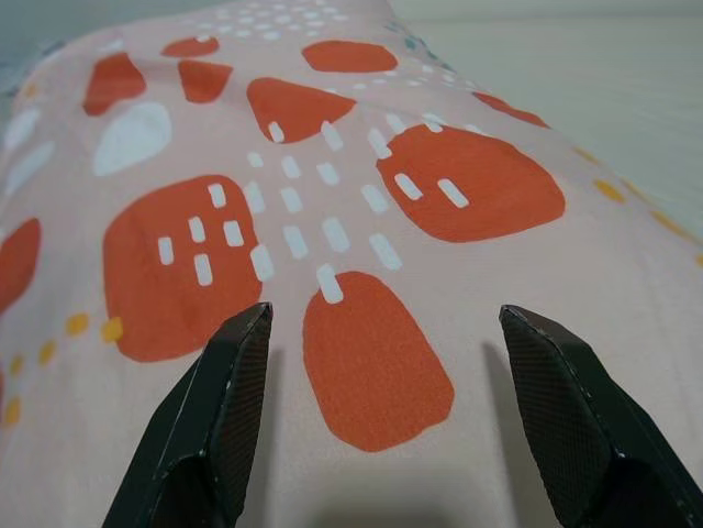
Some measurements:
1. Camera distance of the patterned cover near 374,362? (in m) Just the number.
0.135
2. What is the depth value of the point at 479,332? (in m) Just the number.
0.138
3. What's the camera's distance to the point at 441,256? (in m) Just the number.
0.157
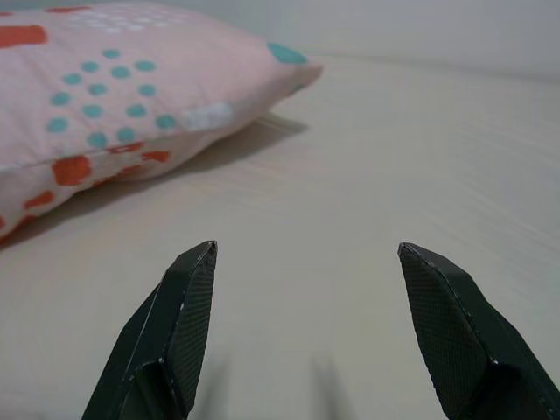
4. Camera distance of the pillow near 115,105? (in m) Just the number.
0.281
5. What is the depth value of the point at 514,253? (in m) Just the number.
0.346
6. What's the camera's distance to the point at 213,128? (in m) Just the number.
0.323
